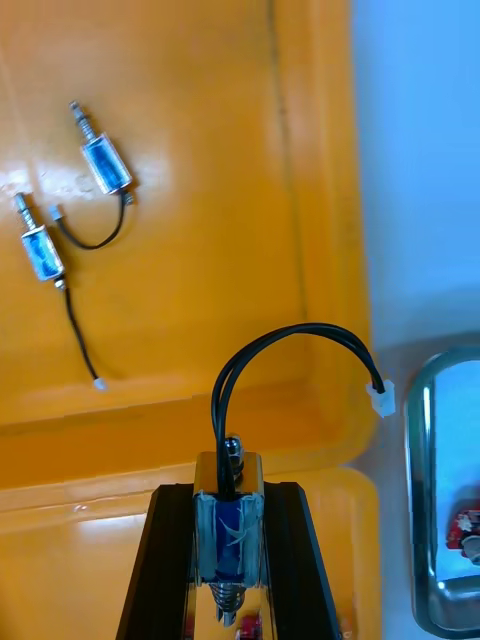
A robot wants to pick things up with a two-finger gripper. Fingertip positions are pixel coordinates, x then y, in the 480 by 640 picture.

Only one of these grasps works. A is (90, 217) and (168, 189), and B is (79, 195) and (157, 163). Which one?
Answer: B

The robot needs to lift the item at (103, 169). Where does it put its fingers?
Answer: [[74, 164], [128, 132]]

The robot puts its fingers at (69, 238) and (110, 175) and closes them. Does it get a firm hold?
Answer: No

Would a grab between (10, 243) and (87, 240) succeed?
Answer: Yes

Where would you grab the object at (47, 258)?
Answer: [[24, 263], [78, 240]]

